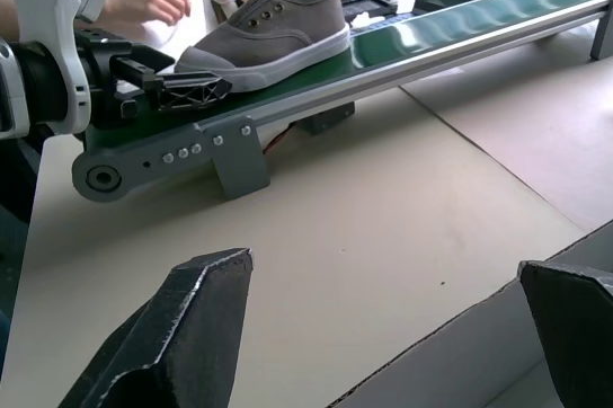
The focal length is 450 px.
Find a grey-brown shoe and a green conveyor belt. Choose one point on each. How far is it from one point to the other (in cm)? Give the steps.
Grey-brown shoe: at (291, 28), depth ≈ 35.8 cm
Green conveyor belt: at (534, 6), depth ≈ 46.2 cm
Offset across the image ≈ 25.1 cm
Depth offset = 46.2 − 35.8 = 10.4 cm
Total distance = √(offset across the image² + depth offset²) = √(25.1² + 10.4²) = 27.2 cm
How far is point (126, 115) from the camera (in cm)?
30.1
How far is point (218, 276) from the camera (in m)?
0.080
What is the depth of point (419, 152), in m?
0.421
